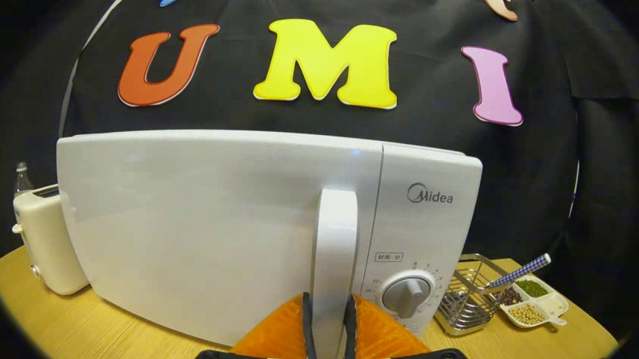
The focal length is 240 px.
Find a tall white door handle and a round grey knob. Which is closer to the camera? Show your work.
Tall white door handle: at (335, 258), depth ≈ 12.5 cm
Round grey knob: at (408, 293), depth ≈ 15.9 cm
Comparison: 12.5 < 15.9
Closer: tall white door handle
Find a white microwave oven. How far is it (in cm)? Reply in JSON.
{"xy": [218, 228], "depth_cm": 15.6}
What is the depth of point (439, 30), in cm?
54.7
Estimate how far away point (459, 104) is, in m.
0.590
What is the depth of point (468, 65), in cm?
56.6
